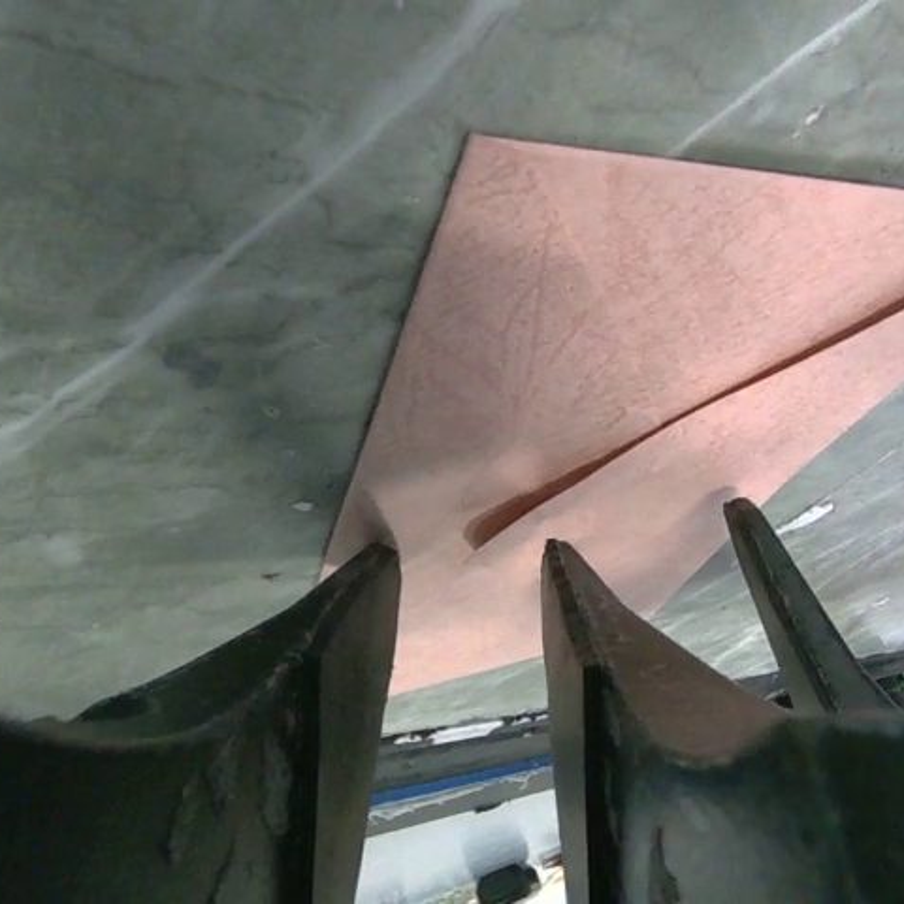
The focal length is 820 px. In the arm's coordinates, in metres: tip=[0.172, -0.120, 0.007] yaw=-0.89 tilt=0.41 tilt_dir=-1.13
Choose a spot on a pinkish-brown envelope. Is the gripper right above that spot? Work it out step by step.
Pinkish-brown envelope: at (673, 311)
Where the gripper would land: (454, 531)
Offset right in the image ~ 0.036 m
Offset up in the image ~ 0.046 m
Image right, in the arm's axes = (cos(yaw), sin(yaw)) = (cos(-0.89), sin(-0.89)) = (0.629, -0.777)
Image up, in the arm's axes = (-sin(yaw), cos(yaw)) = (0.777, 0.629)
Move = offset right * image right + offset up * image up = 0.036 * (0.629, -0.777) + 0.046 * (0.777, 0.629) = (0.058, 0.001) m
Goal = tip + move = (0.172, -0.120) + (0.058, 0.001) = (0.230, -0.119) m
Length of the move = sqrt(0.058**2 + 0.001**2) = 0.058 m
Lined up (within 0.02 m)? 0.058 >= 0.02, so no
